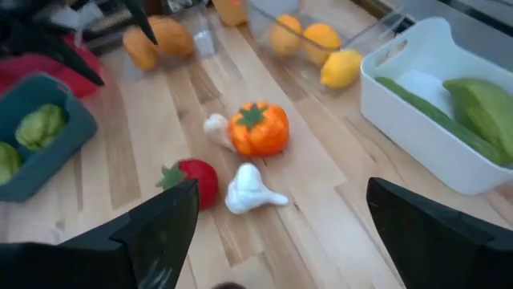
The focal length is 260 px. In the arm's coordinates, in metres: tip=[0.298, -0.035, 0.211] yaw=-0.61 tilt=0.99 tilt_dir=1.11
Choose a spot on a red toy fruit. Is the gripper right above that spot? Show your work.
Red toy fruit: pixel (191, 168)
Spot straight below the gripper: (311, 276)
Gap right in the image ~ -0.126 m
Gap up in the image ~ 0.109 m
Image right, in the arm's axes = (cos(yaw), sin(yaw)) = (cos(-0.61), sin(-0.61)) = (0.820, -0.573)
Image up, in the arm's axes = (-sin(yaw), cos(yaw)) = (0.573, 0.820)
Move = gap right * image right + gap up * image up = -0.126 * (0.820, -0.573) + 0.109 * (0.573, 0.820) = (-0.041, 0.162) m
New position = tip + move = (0.298, -0.035) + (-0.041, 0.162) = (0.257, 0.127) m
Length of the move = sqrt((-0.041)**2 + 0.162**2) = 0.167 m
Lined up (within 0.02 m)? 0.167 >= 0.02, so no
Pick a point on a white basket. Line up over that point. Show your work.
White basket: pixel (431, 61)
Spot straight below the gripper: (311, 276)
Gap right in the image ~ 0.201 m
Gap up in the image ~ 0.269 m
Image right, in the arm's axes = (cos(yaw), sin(yaw)) = (cos(-0.61), sin(-0.61)) = (0.820, -0.573)
Image up, in the arm's axes = (-sin(yaw), cos(yaw)) = (0.573, 0.820)
Move = gap right * image right + gap up * image up = 0.201 * (0.820, -0.573) + 0.269 * (0.573, 0.820) = (0.319, 0.105) m
New position = tip + move = (0.298, -0.035) + (0.319, 0.105) = (0.617, 0.070) m
Length of the move = sqrt(0.319**2 + 0.105**2) = 0.336 m
Lined up before the move (within 0.02 m)? 0.336 >= 0.02, so no
